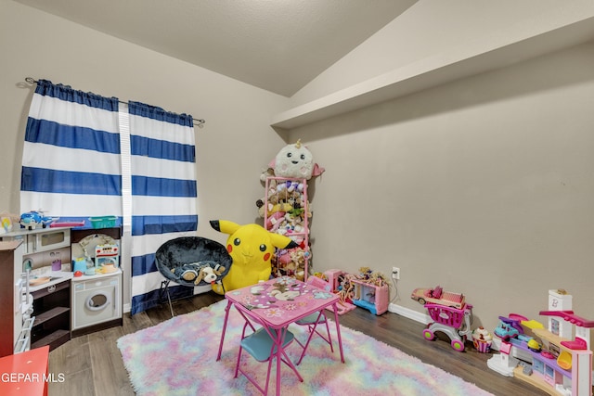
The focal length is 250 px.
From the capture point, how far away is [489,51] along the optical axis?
5.92ft

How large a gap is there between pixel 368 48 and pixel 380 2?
51cm

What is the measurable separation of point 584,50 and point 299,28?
7.35ft

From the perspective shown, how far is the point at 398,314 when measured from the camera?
2617mm

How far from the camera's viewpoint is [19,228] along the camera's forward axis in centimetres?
197

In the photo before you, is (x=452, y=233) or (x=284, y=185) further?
(x=284, y=185)

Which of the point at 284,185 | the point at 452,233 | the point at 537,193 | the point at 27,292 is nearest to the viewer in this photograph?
the point at 27,292

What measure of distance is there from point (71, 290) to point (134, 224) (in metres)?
0.70

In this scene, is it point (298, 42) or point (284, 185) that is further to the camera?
point (284, 185)

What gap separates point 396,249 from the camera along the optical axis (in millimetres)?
2658

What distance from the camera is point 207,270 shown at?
8.38ft

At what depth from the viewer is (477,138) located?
215cm

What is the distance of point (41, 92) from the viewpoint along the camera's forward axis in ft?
6.73

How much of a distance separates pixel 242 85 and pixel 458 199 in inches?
113

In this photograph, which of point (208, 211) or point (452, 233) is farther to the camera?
point (208, 211)

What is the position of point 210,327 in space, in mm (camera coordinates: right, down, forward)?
(-769, 1152, 2258)

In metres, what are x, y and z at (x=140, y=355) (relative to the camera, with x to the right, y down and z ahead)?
(-1.14, 1.15, 1.85)

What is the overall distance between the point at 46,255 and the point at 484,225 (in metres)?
3.61

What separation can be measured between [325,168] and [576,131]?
7.42 ft

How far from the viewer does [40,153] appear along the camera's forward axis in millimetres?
2055

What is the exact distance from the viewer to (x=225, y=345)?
78.2 inches

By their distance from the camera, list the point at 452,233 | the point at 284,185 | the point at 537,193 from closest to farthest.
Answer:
the point at 537,193
the point at 452,233
the point at 284,185

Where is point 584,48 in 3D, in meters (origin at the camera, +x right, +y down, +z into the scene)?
(1.95, -1.01, 1.73)
